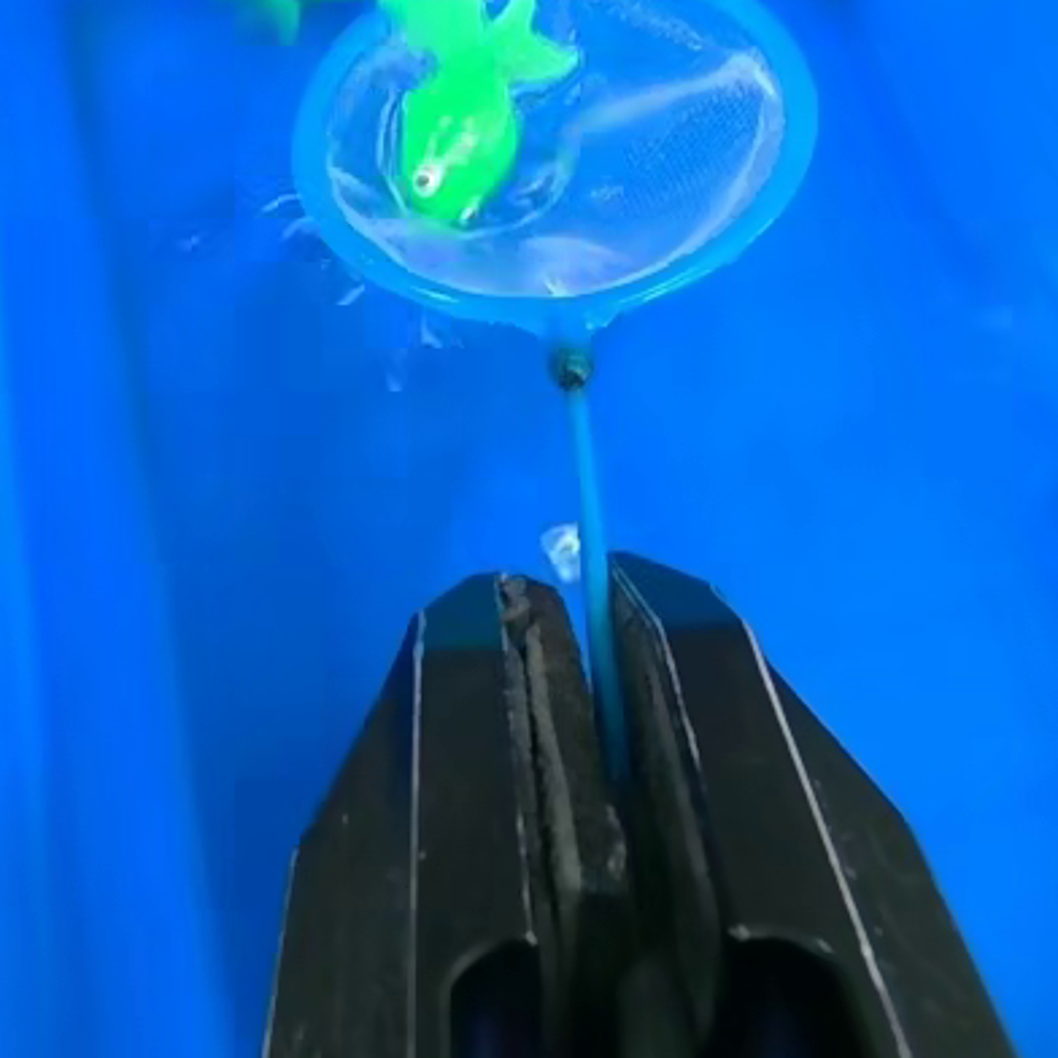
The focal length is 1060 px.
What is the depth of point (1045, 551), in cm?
17.7
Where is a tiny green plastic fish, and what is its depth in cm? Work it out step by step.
Pixel: (460, 128)
Opposite edges: (418, 85), (576, 60)
Size in pixels = √((576 - 418)² + (85 - 60)²) = 160 px
Actual size ≈ 2.4 cm
Distance from the camera = focal length · actual size / size in pixels = 1060 · 2.4 / 160 = 15.9 cm
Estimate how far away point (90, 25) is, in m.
0.188
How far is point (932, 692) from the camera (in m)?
0.166
